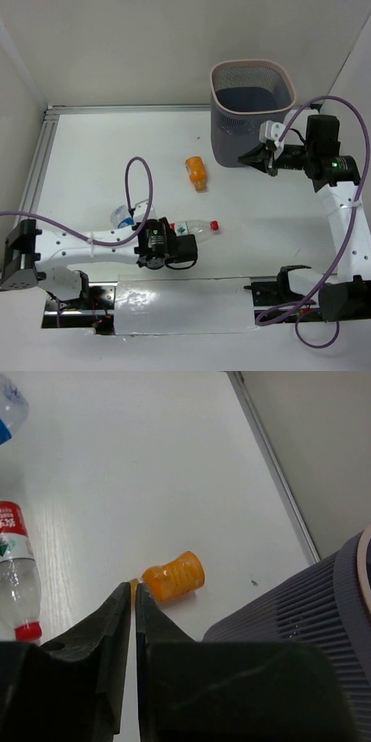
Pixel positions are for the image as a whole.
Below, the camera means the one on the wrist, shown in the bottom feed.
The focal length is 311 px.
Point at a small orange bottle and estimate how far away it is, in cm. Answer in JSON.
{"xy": [173, 577], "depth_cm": 45.7}
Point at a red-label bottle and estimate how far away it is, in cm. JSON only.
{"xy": [4, 560], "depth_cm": 39.4}
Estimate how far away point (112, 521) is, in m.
0.53
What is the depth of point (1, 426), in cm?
36.5
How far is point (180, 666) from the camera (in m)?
0.03
